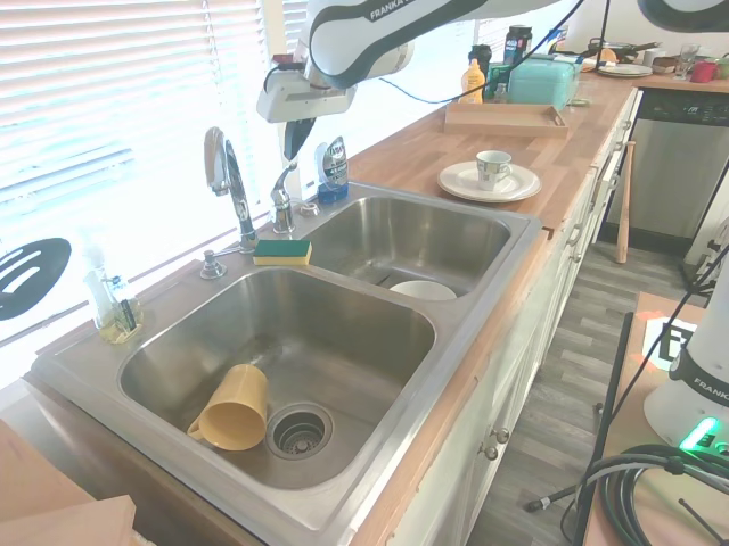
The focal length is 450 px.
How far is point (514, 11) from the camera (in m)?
0.541
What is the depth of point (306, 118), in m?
0.809
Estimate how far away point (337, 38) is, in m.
0.571
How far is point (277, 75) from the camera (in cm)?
69.9
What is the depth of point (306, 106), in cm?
77.4
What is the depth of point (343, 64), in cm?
58.5
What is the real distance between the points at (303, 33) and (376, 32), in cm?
19.2
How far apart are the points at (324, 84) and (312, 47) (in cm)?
13.7
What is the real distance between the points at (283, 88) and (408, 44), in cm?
20.2
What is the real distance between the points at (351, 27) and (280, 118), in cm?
23.1
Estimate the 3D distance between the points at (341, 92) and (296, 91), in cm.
11.1
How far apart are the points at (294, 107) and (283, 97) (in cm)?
3.7
